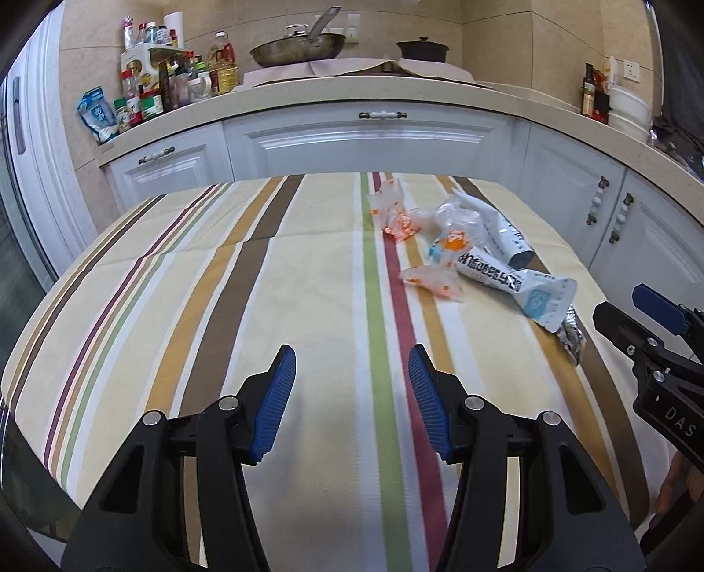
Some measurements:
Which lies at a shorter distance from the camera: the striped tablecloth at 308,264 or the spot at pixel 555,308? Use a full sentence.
For the striped tablecloth at 308,264 versus the spot at pixel 555,308, closer to the camera is the spot at pixel 555,308.
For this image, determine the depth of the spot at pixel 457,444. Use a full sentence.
The distance between the lens and the spot at pixel 457,444 is 62 mm.
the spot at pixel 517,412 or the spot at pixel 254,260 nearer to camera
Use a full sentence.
Between the spot at pixel 517,412 and the spot at pixel 254,260, the lens is nearest to the spot at pixel 517,412.
